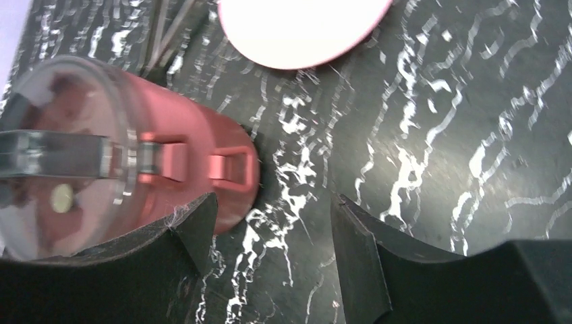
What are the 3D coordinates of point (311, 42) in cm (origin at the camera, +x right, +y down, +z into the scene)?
(2.7, -13.0, 30.8)

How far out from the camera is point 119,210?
17.7cm

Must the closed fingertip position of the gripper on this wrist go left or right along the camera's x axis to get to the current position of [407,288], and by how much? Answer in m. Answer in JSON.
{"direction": "right", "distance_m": 0.031}

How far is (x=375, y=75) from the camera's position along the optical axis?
29.6 centimetres

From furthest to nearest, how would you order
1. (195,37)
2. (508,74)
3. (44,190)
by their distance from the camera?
1. (195,37)
2. (508,74)
3. (44,190)

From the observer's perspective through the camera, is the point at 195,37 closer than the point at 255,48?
No

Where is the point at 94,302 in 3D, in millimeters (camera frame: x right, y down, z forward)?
(-37, 27, 56)

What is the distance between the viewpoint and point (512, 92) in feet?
0.825

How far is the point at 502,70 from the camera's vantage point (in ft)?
0.838

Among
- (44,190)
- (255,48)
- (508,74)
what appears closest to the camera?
(44,190)

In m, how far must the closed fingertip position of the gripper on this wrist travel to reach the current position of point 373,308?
0.082

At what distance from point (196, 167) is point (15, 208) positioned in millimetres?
125

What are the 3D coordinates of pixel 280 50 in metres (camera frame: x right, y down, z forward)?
(-0.007, -0.124, 0.317)

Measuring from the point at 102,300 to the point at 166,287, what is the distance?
1.13 inches

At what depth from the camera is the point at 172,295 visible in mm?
88

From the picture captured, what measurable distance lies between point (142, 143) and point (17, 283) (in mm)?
154

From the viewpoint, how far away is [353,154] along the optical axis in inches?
11.70

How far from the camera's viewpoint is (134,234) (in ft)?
0.293

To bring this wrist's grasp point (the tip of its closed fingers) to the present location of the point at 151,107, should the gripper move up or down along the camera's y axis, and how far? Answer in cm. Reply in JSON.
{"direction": "up", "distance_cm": 5.7}

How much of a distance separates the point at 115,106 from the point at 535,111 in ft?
1.064

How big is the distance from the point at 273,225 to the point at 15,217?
0.215 meters

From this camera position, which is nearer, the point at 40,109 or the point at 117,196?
the point at 117,196

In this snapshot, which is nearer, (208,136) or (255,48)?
(208,136)

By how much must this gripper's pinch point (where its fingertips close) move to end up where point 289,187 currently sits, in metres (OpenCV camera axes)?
(0.011, 0.007, 0.170)

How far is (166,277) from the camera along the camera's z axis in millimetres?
84

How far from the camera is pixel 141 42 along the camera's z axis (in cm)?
42.1

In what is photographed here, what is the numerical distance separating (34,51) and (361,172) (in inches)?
23.98
